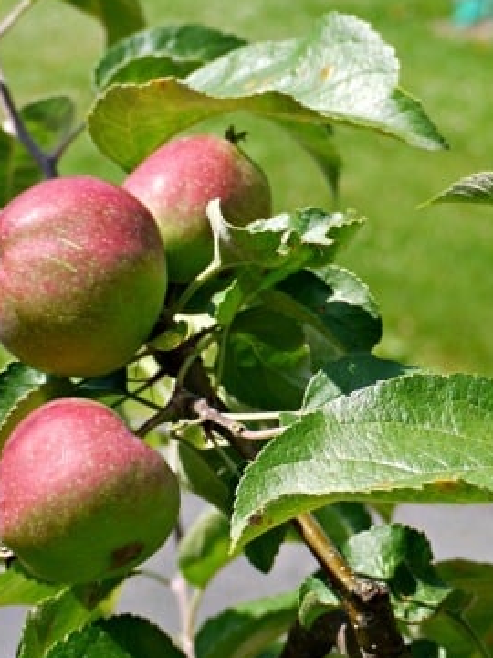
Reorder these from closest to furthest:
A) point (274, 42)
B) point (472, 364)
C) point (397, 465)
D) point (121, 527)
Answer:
point (397, 465), point (121, 527), point (274, 42), point (472, 364)

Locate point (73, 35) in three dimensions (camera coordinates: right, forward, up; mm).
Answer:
(-870, 7925, 1478)

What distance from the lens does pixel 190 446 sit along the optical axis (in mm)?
567

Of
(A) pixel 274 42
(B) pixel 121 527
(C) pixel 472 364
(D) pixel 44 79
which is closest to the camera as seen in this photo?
(B) pixel 121 527

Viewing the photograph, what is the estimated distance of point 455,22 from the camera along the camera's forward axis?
780 cm

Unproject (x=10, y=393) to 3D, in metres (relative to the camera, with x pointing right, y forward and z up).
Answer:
(-0.09, 0.57, -0.02)

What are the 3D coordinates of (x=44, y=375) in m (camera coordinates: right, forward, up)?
(-0.07, 0.57, -0.02)

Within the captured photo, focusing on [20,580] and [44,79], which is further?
[44,79]

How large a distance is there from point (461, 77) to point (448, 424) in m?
6.47

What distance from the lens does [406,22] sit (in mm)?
7847

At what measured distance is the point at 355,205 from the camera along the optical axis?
17.0ft

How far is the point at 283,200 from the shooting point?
5107 mm

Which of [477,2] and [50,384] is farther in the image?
[477,2]

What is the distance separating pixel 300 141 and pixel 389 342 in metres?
3.34

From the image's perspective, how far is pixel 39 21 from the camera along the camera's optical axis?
8.33m

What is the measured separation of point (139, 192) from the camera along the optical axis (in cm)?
58

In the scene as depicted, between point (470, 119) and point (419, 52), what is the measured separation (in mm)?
1233

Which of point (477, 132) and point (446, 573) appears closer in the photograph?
point (446, 573)

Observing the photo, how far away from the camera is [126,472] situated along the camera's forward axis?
509mm

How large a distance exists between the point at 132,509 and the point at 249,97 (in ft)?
0.52

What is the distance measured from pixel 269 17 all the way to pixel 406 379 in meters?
7.75

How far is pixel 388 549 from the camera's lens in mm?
555

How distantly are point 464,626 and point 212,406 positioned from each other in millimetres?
129
